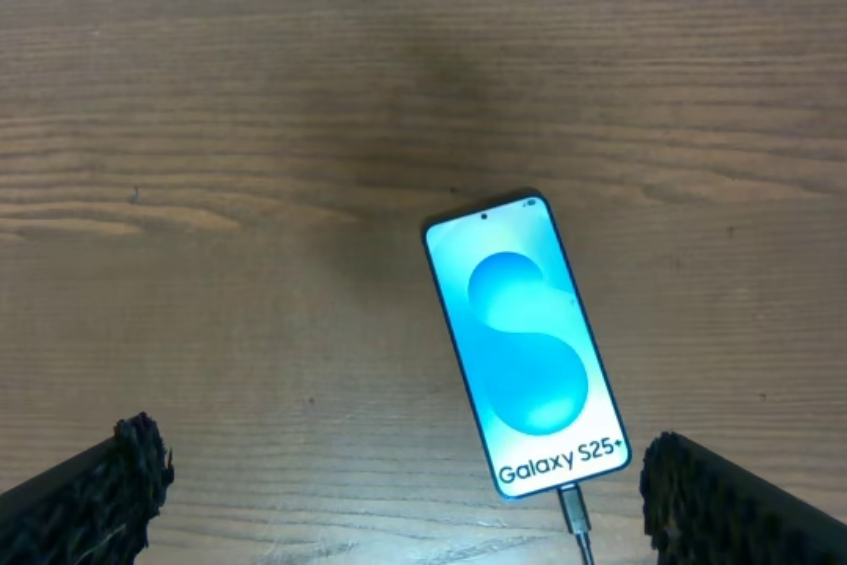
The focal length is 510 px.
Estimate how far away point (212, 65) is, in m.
0.328
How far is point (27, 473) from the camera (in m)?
0.292
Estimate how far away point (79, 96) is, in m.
0.329
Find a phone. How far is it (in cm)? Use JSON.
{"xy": [551, 430], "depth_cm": 27.3}
